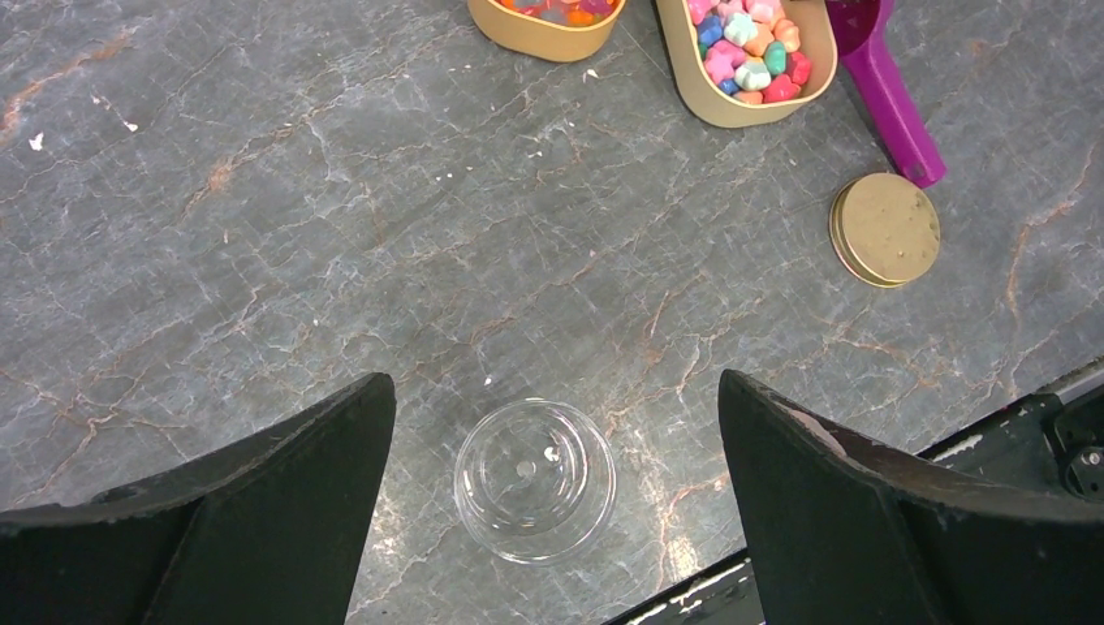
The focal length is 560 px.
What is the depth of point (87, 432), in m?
0.298
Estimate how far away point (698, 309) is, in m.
0.376
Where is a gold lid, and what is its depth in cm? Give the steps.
Pixel: (883, 227)
Opposite edges: (859, 178), (910, 281)
Size in the image = √((910 - 859)² + (281 - 178)²) = 115 px
Physical size ≈ 8.2 cm
Depth = focal length × physical size / size in the image = 560 × 8.2 / 115 = 39.9 cm
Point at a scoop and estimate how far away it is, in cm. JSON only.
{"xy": [906, 123], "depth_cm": 39.7}
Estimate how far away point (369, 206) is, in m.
0.345
